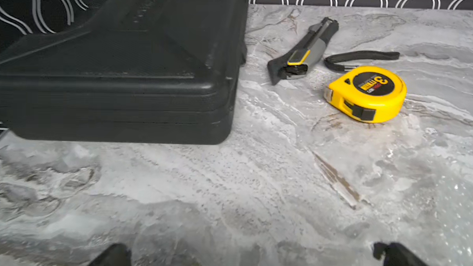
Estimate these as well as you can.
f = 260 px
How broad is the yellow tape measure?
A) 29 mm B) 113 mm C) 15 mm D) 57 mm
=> D
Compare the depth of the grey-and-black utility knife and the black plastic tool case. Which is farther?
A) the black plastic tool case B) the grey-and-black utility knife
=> B
